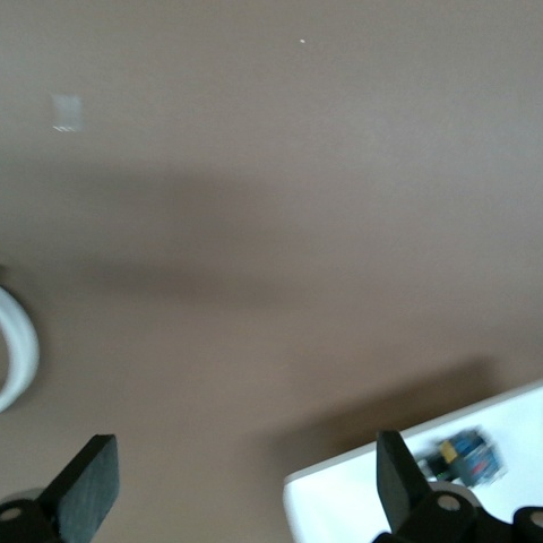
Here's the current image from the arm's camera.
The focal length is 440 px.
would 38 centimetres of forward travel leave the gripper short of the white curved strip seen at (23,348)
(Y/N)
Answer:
N
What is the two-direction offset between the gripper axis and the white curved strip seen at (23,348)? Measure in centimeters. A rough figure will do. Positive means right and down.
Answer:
(-24, 3)
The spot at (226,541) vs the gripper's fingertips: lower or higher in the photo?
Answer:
lower
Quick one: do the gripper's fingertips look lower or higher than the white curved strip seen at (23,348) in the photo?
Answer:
lower
